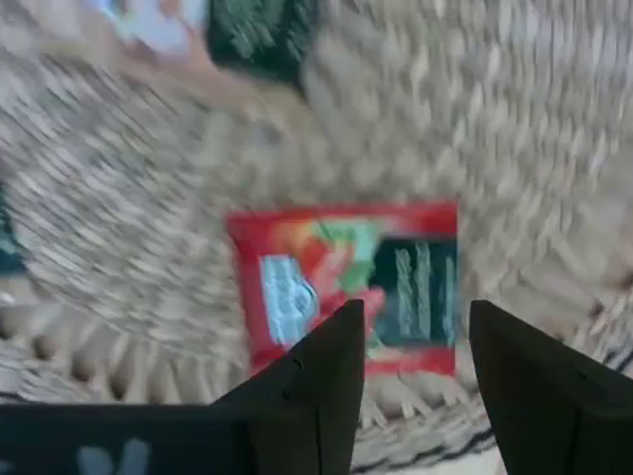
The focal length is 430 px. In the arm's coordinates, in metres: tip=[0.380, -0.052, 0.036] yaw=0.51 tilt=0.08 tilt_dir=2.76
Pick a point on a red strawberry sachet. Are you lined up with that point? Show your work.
Red strawberry sachet: at (321, 256)
Spot straight below the gripper: (414, 261)
Gap right in the image: about -0.031 m
Gap up in the image: about 0.001 m
Image right, in the arm's axes = (cos(yaw), sin(yaw)) = (cos(0.51), sin(0.51)) = (0.873, 0.488)
Image up, in the arm's axes = (-sin(yaw), cos(yaw)) = (-0.488, 0.873)
Move = gap right * image right + gap up * image up = -0.031 * (0.873, 0.488) + 0.001 * (-0.488, 0.873) = (-0.028, -0.014) m
Target = tip + move = (0.380, -0.052) + (-0.028, -0.014) = (0.352, -0.066) m
Length of the move = sqrt((-0.028)^2 + (-0.014)^2) = 0.031 m
Lined up (within 0.02 m)? 0.031 >= 0.02, so no
